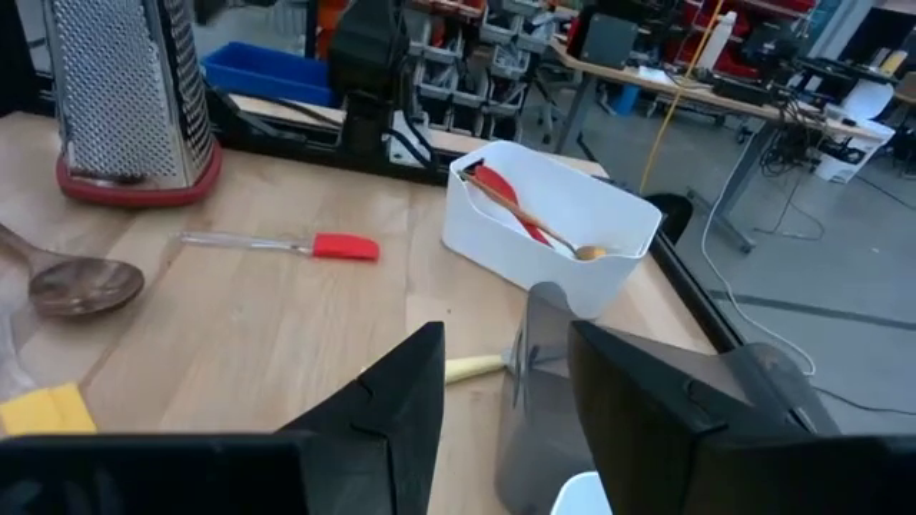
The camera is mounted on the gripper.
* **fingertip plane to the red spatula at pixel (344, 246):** 30.3 cm.
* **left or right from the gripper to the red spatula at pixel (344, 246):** Left.
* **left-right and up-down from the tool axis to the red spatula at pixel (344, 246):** Left: 11.6 cm and down: 8.0 cm.
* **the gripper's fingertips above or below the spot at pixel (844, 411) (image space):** Above.
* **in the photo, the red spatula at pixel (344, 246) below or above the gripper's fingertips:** Above.
